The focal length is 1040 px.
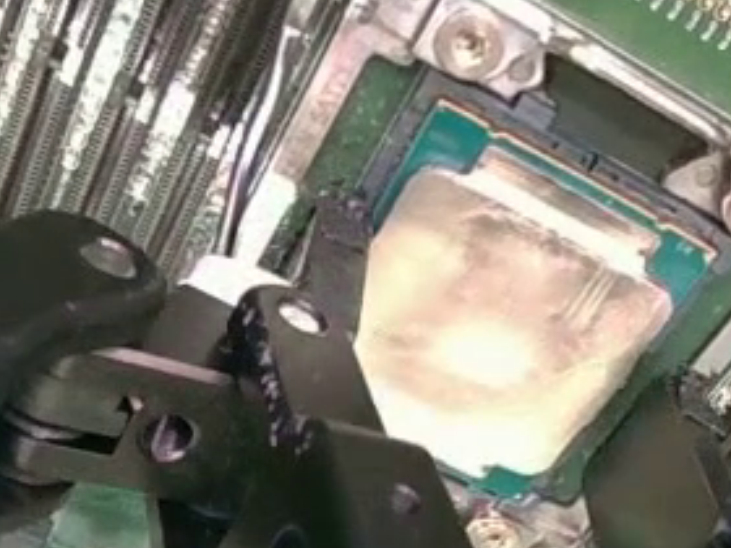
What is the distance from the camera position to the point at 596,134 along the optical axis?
14.2 centimetres

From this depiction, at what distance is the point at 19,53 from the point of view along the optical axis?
139 mm

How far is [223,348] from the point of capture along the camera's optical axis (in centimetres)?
11.3

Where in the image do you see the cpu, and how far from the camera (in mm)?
(505,298), 146 mm

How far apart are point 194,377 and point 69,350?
13 millimetres

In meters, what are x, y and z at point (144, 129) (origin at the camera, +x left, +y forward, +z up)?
(0.029, 0.143, 0.019)

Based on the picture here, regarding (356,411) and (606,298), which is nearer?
(356,411)

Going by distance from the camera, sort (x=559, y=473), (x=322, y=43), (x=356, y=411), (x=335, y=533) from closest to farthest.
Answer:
(x=335, y=533), (x=356, y=411), (x=322, y=43), (x=559, y=473)

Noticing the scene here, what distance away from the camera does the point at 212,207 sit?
149 mm

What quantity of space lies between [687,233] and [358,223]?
0.045 m

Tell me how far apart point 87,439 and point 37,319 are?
0.014 metres

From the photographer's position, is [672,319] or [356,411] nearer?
[356,411]

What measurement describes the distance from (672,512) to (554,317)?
0.033 meters

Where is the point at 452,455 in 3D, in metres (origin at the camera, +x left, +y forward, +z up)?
(-0.014, 0.160, -0.028)

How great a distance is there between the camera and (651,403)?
0.147 meters

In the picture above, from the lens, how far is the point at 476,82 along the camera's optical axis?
0.137 m

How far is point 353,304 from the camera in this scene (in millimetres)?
126

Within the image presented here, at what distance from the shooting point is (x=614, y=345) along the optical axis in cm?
14.8
